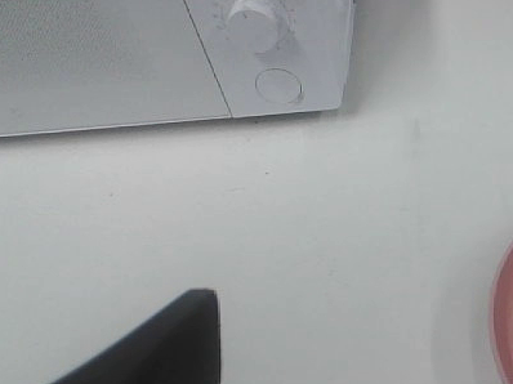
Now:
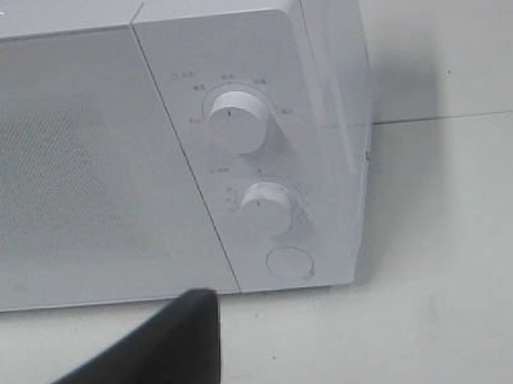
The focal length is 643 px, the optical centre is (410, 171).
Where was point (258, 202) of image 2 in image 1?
[244, 14]
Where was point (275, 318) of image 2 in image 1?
[265, 144]
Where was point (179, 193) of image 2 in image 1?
[167, 8]
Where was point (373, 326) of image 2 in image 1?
[359, 149]
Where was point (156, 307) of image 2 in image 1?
[151, 135]
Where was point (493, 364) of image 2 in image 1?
[472, 177]
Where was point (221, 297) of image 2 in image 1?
[213, 126]
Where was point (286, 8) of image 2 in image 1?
out of view
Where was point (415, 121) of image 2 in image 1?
out of view
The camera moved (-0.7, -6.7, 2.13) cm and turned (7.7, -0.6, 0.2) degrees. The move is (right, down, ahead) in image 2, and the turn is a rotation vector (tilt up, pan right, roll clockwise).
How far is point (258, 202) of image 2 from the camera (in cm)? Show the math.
In image 1: (244, 14)
Lens distortion: small
Without the rotation = (244, 14) rotated by (-7.7, 0.6, -0.2) degrees = (255, 104)
Shift in y = 104 - 202 = -98 px
Pixels from centre = 104 - 171 = -67 px
Depth = (focal length * move down - pixels from centre * move ahead) / shift = (643 * (-6.7) - (-67) * 2.13) / (-98) = (-4308.1 - (-142.71)) / (-98) = -4165.39 / (-98) = 42.5 cm
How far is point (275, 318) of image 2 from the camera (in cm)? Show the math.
In image 1: (265, 144)
Lens distortion: small
Without the rotation = (265, 144) rotated by (-7.7, 0.6, -0.2) degrees = (272, 231)
Shift in y = 231 - 318 = -87 px
Pixels from centre = 231 - 171 = 60 px
Depth = (focal length * move down - pixels from centre * move ahead) / shift = (643 * (-6.7) - 60 * 2.13) / (-87) = (-4308.1 - 127.8) / (-87) = -4435.9 / (-87) = 51.0 cm
